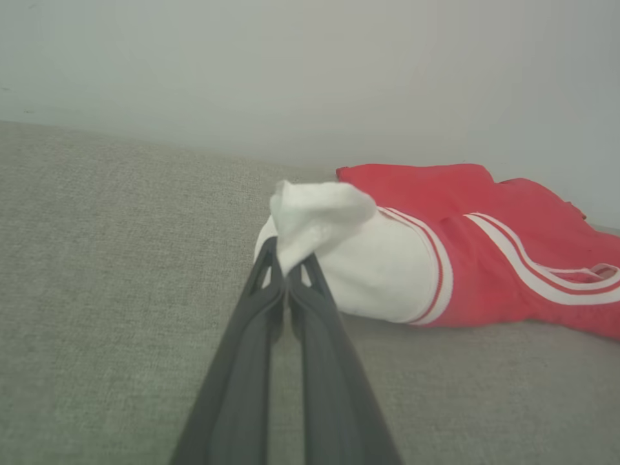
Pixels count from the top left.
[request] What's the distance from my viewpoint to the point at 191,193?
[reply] Approximately 23.3cm.
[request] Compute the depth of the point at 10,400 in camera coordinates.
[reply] Approximately 11.4cm.
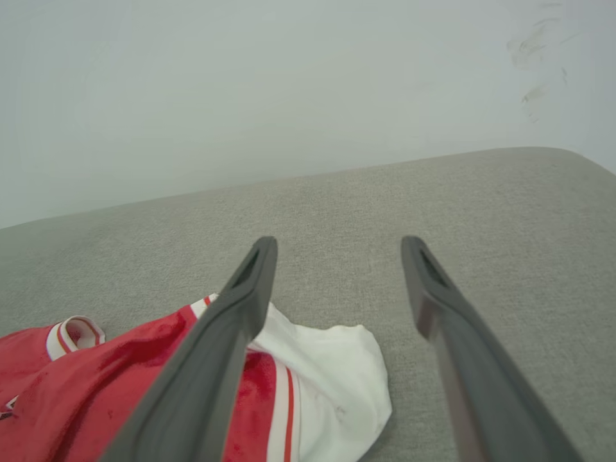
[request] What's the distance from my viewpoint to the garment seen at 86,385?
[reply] Approximately 18.7cm.
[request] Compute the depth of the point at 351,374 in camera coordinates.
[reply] Approximately 18.8cm.
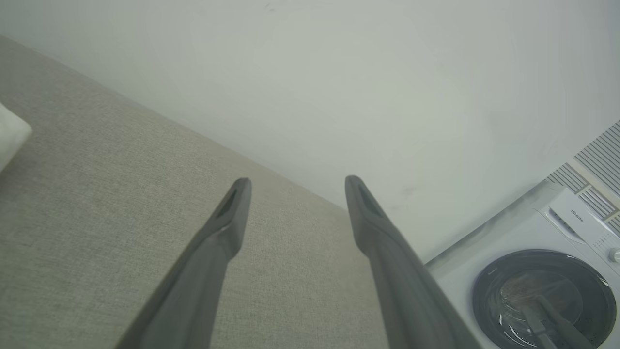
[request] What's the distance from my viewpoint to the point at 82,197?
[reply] Approximately 20.5cm.
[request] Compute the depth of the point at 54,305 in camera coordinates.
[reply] Approximately 14.5cm.
